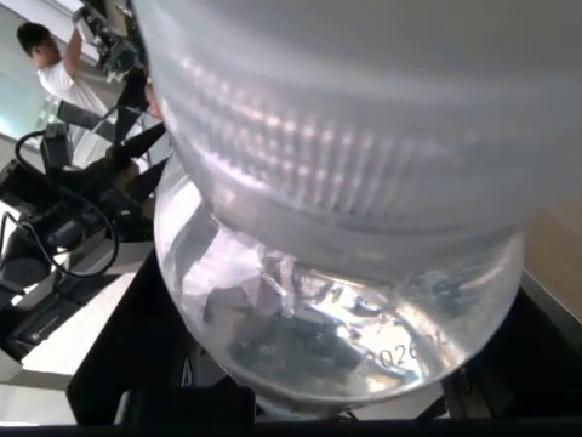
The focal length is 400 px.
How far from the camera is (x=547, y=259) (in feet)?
1.28

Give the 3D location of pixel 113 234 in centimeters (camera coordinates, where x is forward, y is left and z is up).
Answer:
(53.0, 24.5, -2.2)

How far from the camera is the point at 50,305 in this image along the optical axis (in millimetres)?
558

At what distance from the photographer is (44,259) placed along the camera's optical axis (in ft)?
1.71

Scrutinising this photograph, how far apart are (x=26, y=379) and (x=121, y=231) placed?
1454 mm

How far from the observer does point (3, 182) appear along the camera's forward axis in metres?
0.46

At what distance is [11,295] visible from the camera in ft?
1.73

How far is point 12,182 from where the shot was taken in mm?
466

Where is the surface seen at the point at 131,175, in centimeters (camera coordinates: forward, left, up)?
(53.6, 22.1, 6.0)

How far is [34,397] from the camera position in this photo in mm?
1555

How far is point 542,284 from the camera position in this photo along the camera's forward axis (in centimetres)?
38.3
